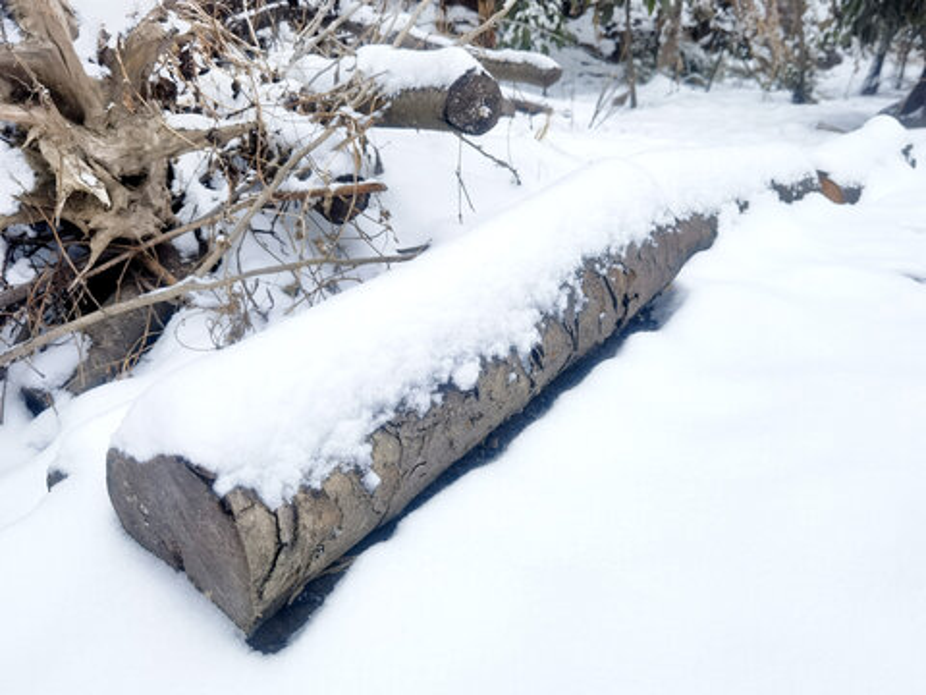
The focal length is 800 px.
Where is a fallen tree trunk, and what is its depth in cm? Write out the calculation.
Position in the image: (402, 448)
Opposite edges: (170, 564), (818, 188)
Size in the image = √((818 - 170)² + (564 - 188)²) = 749 px
Physical size ≈ 201.8 cm
Distance from the camera = focal length × physical size / size in the image = 800 × 201.8 / 749 = 215.5 cm
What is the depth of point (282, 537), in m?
1.965
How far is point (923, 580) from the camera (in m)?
1.935
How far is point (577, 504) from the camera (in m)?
2.288
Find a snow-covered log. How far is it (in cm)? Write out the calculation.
Position in the image: (419, 369)
Opposite edges: (136, 537), (888, 120)
Size in the image = √((888 - 136)² + (537 - 120)²) = 860 px
Physical size ≈ 243.8 cm
Distance from the camera = focal length × physical size / size in the image = 800 × 243.8 / 860 = 226.8 cm
